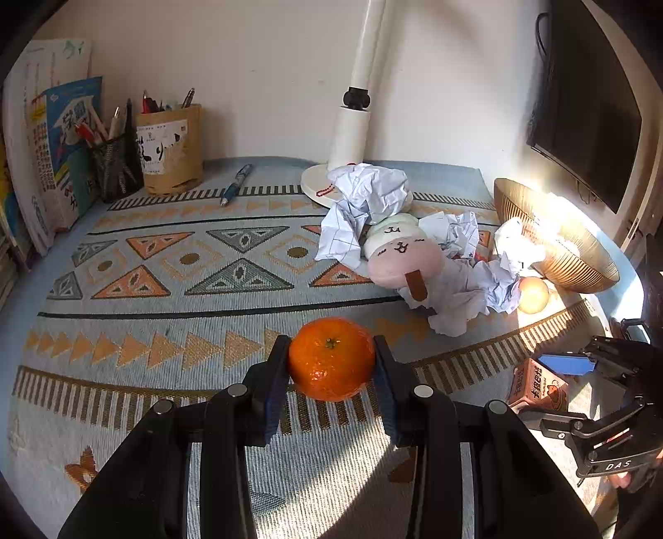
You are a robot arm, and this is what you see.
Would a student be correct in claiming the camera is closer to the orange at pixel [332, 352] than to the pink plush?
yes
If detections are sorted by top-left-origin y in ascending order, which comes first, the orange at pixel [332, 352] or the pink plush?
the pink plush
